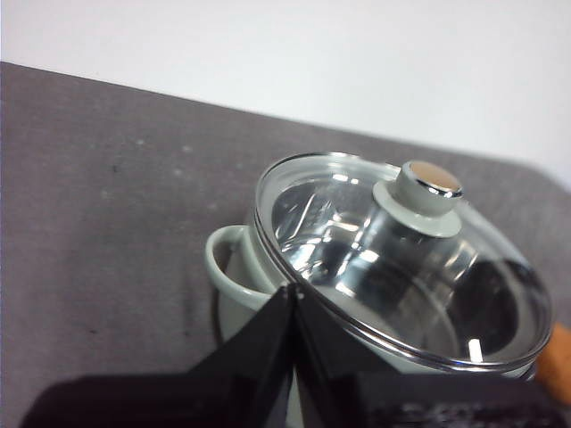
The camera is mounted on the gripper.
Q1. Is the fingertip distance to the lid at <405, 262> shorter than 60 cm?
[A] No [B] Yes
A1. B

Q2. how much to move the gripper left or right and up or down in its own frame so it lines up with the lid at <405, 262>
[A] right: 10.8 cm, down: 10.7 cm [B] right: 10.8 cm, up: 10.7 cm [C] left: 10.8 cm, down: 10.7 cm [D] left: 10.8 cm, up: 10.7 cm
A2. A

